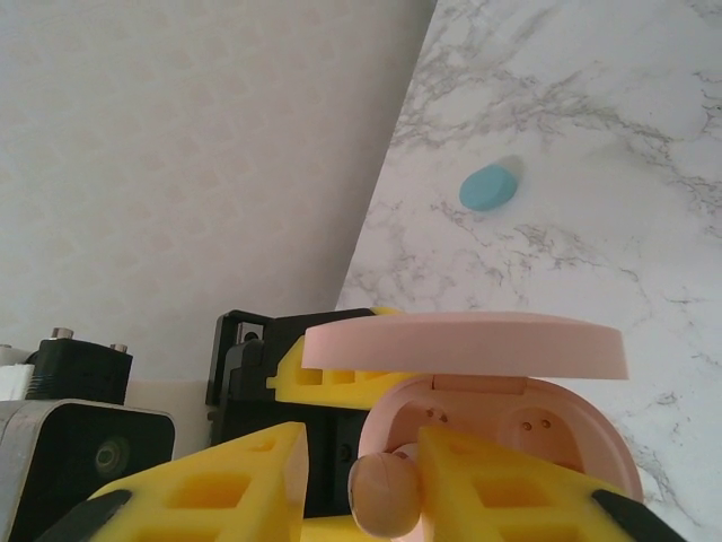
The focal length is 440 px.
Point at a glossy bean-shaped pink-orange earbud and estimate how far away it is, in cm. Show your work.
Position in the image: (385, 491)
Endpoints: (349, 495), (420, 495)
Apparent size = 420 - 349 = 71 px
True size ~ 1.4 cm
Distance = focal length * true size / apparent size = 440 * 1.4 / 71 = 8.7 cm
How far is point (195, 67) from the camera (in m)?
0.572
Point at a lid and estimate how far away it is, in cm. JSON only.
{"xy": [434, 343], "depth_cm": 6.4}
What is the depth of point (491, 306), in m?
0.457
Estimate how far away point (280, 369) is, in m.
0.136
